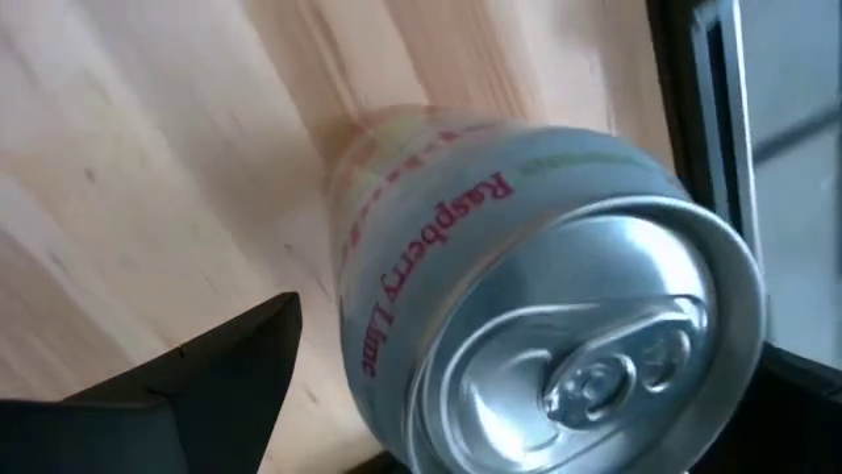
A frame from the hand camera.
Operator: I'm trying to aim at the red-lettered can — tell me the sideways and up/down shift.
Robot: Right by 0.7 cm, up by 2.7 cm.
